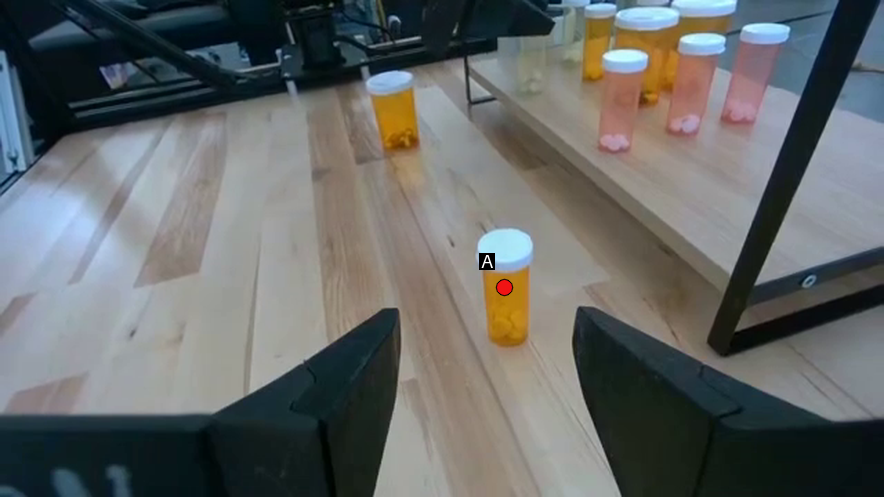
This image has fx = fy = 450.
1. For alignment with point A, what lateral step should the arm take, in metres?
right: 0.017
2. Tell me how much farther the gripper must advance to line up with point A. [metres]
0.104
